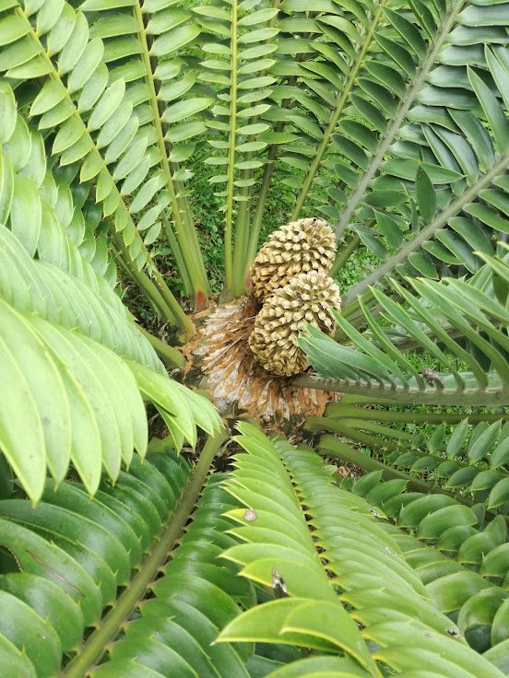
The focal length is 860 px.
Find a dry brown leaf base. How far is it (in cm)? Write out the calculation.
Position in the image: (244, 370)
Edges: (195, 319), (300, 422)
Size in pixels = √((300 − 195)² + (422 − 319)²) = 147 px
Actual size ≈ 35.0 cm
Distance = focal length × actual size / size in pixels = 860 × 35.0 / 147 = 204.8 cm
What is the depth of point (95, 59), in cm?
174.3
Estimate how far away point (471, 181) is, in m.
1.902
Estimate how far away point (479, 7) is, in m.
1.827
